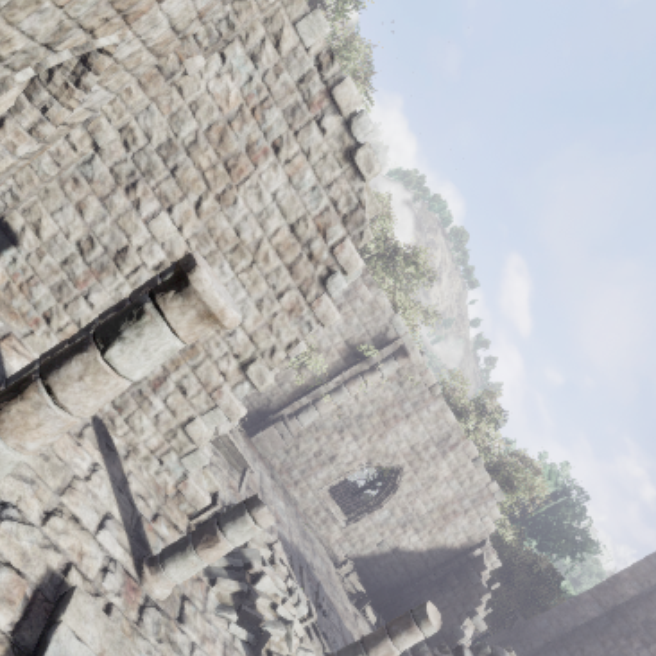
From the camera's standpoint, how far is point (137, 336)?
4.02 m

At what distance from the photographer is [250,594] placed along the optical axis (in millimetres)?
10529

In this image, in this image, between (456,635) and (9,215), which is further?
(456,635)

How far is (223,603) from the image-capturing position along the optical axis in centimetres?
1007

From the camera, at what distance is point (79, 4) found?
242 inches

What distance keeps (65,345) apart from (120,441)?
3.82 metres

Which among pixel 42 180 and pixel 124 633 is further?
pixel 42 180

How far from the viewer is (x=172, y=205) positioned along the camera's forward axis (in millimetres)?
10052

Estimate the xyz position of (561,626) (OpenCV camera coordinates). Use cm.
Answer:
(1086, 1399, 2606)

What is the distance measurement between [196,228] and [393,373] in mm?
12352

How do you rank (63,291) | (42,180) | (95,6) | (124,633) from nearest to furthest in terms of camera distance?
(95,6) < (124,633) < (42,180) < (63,291)

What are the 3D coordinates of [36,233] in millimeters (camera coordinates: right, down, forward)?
(-5006, -1568, 9728)

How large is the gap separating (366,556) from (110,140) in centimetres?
1896

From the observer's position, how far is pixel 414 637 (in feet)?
30.0

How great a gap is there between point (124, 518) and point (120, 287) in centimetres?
405

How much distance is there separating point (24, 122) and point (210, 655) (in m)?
8.46

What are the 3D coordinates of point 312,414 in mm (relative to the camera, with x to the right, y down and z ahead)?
(-620, 3258, 20764)

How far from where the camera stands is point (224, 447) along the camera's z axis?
1601 centimetres

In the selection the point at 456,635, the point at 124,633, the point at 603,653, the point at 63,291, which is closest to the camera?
the point at 124,633

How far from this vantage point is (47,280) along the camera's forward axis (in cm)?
989

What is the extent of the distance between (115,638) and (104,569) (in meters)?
1.44

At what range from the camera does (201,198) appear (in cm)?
1012

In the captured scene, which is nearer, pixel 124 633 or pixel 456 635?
pixel 124 633
